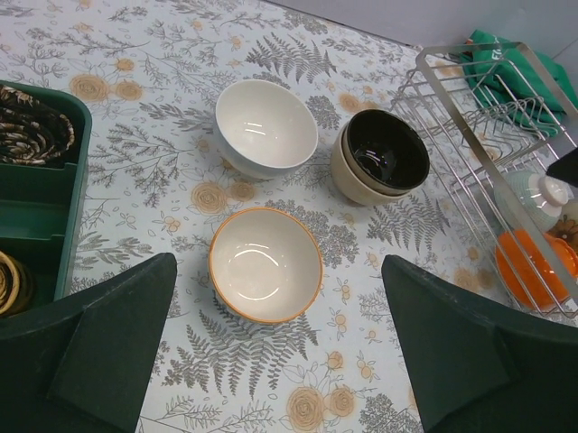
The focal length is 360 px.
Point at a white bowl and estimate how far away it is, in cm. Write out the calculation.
Pixel: (265, 263)
Opposite edges: (265, 208), (265, 322)
Size in the image = 322 − 208 = 114 px
Actual size ≈ 11.1 cm
Distance = focal length × actual size / size in the image = 360 × 11.1 / 114 = 35.1 cm
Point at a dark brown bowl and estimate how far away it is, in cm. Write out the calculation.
Pixel: (388, 152)
Opposite edges: (350, 121), (419, 184)
Size in the image = √((419 − 350)² + (184 − 121)²) = 93 px
Actual size ≈ 11.1 cm
Distance = focal length × actual size / size in the image = 360 × 11.1 / 93 = 43.0 cm
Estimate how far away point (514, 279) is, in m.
0.47
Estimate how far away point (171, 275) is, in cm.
14.6
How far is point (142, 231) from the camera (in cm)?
35.0
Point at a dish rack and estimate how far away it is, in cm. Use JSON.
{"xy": [474, 139], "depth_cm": 44.3}
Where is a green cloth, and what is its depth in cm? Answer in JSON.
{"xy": [476, 69], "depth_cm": 70.8}
